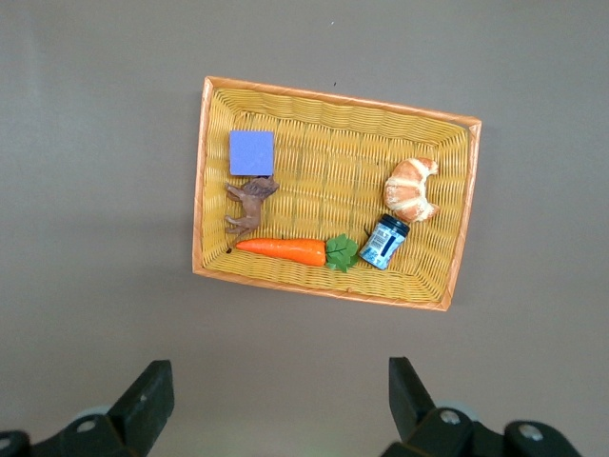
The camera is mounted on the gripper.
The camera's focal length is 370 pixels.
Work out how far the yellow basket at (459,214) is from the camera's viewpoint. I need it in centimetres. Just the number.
54.5
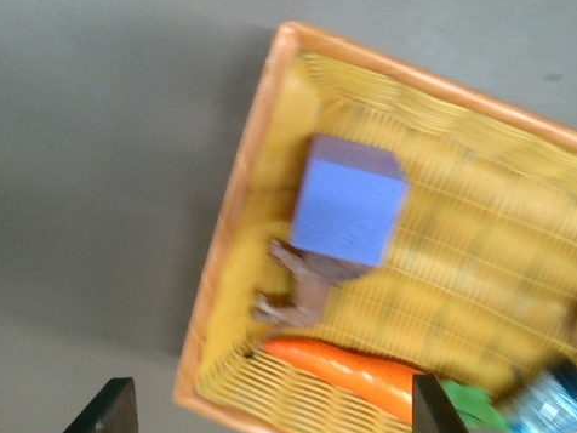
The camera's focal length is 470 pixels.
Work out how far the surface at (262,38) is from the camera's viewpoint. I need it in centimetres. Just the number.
33.0
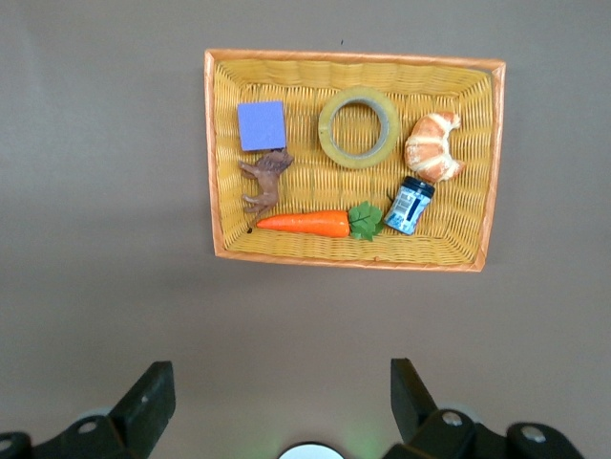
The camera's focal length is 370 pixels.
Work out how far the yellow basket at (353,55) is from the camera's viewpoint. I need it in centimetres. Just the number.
46.9
